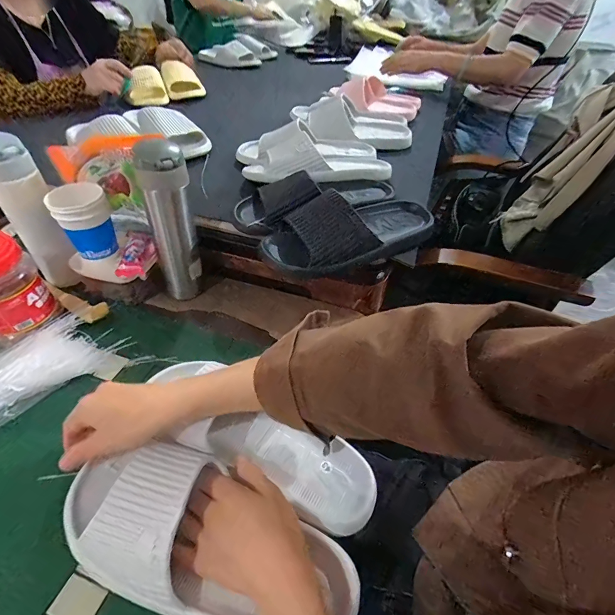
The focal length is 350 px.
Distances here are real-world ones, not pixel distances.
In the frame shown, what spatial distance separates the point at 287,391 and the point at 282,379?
0.01 meters

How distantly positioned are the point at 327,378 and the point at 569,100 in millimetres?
2286

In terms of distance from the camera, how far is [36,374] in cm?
43.4

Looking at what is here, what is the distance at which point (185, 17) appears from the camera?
1.86 metres

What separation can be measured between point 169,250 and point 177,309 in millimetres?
98

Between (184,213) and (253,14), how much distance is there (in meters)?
1.47

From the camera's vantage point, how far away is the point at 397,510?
0.46 metres

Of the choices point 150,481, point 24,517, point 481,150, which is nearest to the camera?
point 150,481

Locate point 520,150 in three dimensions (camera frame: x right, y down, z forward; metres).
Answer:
(0.822, -0.607, 1.360)

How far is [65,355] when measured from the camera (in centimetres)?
46.1

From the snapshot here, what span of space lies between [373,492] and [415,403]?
155 millimetres

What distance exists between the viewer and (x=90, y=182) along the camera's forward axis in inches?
19.71

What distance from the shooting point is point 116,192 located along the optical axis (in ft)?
1.74

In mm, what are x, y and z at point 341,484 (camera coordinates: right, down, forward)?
(34, 182, 361)

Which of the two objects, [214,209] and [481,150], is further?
[481,150]

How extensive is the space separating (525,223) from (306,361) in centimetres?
79.5

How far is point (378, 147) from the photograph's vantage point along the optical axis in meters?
0.79

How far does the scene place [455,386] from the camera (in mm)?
241

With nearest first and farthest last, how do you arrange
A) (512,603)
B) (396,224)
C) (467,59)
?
(512,603) → (396,224) → (467,59)

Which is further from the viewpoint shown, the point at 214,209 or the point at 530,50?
the point at 530,50

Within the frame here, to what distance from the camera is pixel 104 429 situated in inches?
12.46

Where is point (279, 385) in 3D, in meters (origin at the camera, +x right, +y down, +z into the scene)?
(-0.023, 0.063, 0.286)

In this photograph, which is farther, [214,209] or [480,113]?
[480,113]
